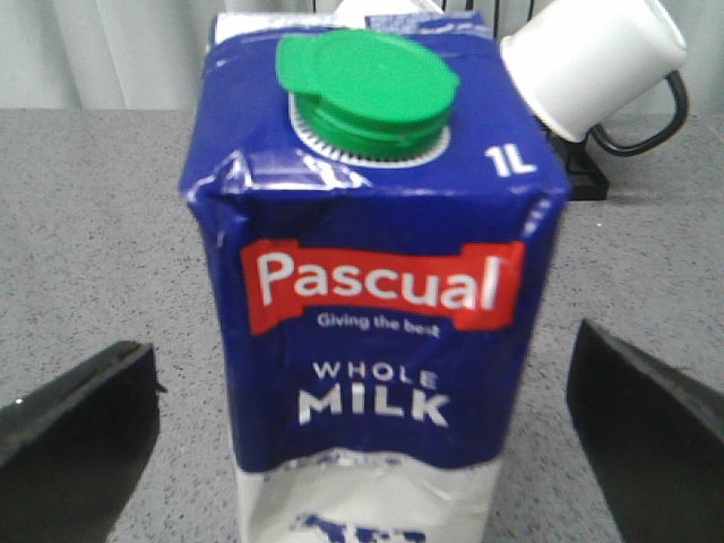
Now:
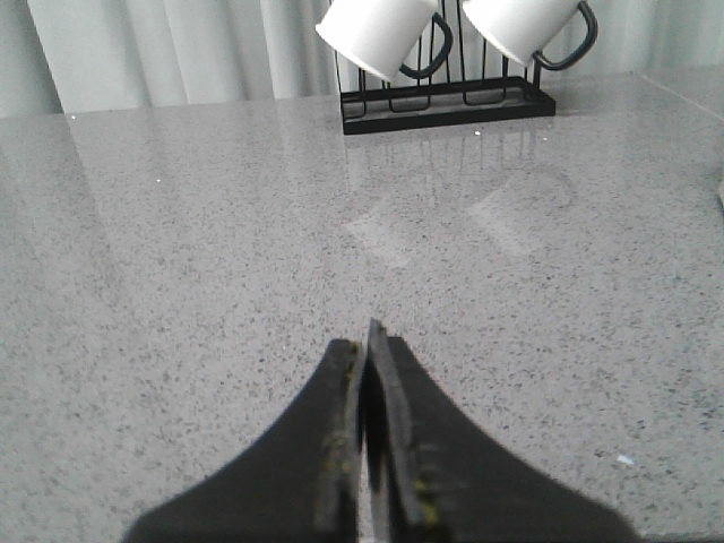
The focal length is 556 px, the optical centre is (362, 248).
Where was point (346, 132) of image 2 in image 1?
hidden
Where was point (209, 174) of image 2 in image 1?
[131, 281]
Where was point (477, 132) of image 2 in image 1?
hidden
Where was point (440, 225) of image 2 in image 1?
hidden
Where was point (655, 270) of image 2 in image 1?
out of view
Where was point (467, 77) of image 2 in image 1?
hidden
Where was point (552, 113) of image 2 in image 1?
[602, 197]
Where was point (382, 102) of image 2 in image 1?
hidden
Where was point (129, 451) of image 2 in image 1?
out of view
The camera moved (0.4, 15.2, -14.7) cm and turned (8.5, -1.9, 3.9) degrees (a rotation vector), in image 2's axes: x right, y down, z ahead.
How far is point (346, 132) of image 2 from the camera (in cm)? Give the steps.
In image 1: hidden, so can't triangulate
Depth by eye ≈ 58.3 cm
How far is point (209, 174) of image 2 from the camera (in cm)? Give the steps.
In image 1: (131, 281)
Lens distortion: small
Corrected for the turn = (131, 281) rotated by (-8.5, 1.9, -3.9) degrees = (153, 379)
Shift in y = 379 - 174 = 205 px
Pixels from centre = 379 - 248 = 131 px
Depth = (focal length · move down - pixels from centre · move ahead) / shift = (556 · 15.2 - 131 · (-14.7)) / 205 = (8451.2 - (-1925.7)) / 205 = 10376.9 / 205 = 50.6 cm
